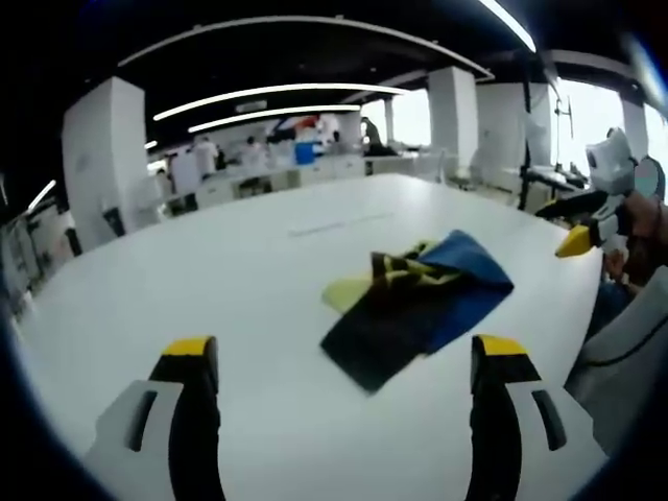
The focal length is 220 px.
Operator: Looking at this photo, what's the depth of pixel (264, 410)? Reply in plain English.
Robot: About 16.4 cm.
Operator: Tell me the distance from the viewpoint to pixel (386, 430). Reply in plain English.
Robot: It's 14.2 cm away.
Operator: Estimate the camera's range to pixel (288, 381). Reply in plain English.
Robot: Estimated at 19.8 cm.
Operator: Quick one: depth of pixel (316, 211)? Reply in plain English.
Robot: Roughly 70.2 cm from the viewpoint.
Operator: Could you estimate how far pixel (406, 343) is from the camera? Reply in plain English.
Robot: Looks like 22.5 cm.
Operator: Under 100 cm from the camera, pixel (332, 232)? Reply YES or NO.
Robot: YES.
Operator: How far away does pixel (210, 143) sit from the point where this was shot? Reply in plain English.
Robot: Somewhere near 335.5 cm.
